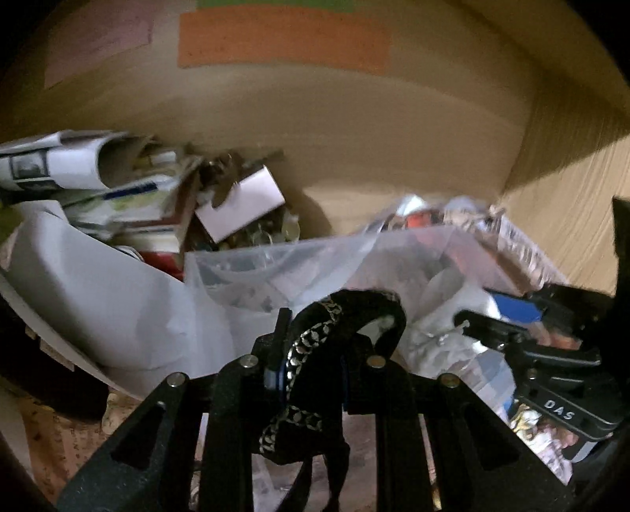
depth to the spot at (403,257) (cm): 27.8
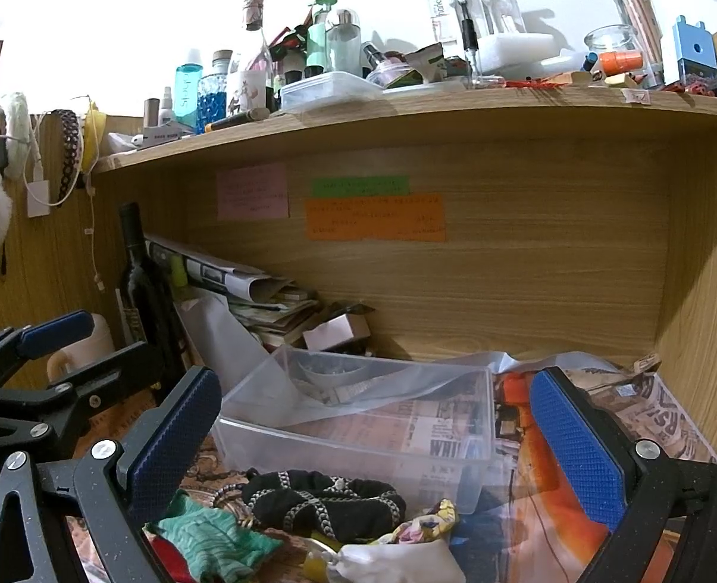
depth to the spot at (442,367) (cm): 40.3
